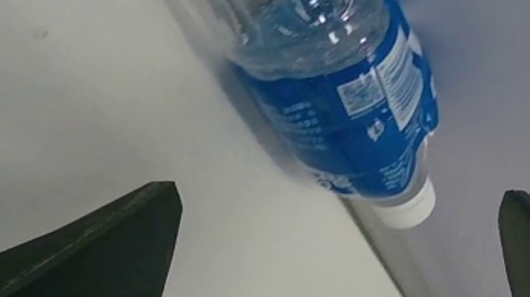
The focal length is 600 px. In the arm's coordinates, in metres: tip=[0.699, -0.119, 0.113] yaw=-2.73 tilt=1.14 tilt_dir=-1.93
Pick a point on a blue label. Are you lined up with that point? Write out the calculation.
Blue label: at (357, 121)
Spot straight below the gripper: (128, 152)
Gap right in the image: about 0.053 m
Gap up in the image: about 0.009 m
Image right, in the arm's axes = (cos(yaw), sin(yaw)) = (cos(-2.73), sin(-2.73)) = (-0.916, -0.400)
Image up, in the arm's axes = (-sin(yaw), cos(yaw)) = (0.400, -0.916)
Move = gap right * image right + gap up * image up = 0.053 * (-0.916, -0.400) + 0.009 * (0.400, -0.916) = (-0.045, -0.029) m
New position = tip + move = (0.699, -0.119) + (-0.045, -0.029) = (0.654, -0.148) m
Length of the move = sqrt((-0.045)^2 + (-0.029)^2) = 0.054 m
Lined up (within 0.02 m)? 0.054 >= 0.02, so no
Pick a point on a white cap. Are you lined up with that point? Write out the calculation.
White cap: at (415, 210)
Spot straight below the gripper: (128, 152)
Gap right in the image: about 0.116 m
Gap up in the image: about -0.042 m
Image right, in the arm's axes = (cos(yaw), sin(yaw)) = (cos(-2.73), sin(-2.73)) = (-0.916, -0.400)
Image up, in the arm's axes = (-sin(yaw), cos(yaw)) = (0.400, -0.916)
Move = gap right * image right + gap up * image up = 0.116 * (-0.916, -0.400) + (-0.042) * (0.400, -0.916) = (-0.123, -0.008) m
New position = tip + move = (0.699, -0.119) + (-0.123, -0.008) = (0.576, -0.127) m
Length of the move = sqrt((-0.123)^2 + (-0.008)^2) = 0.123 m
Lined up (within 0.02 m)? 0.123 >= 0.02, so no
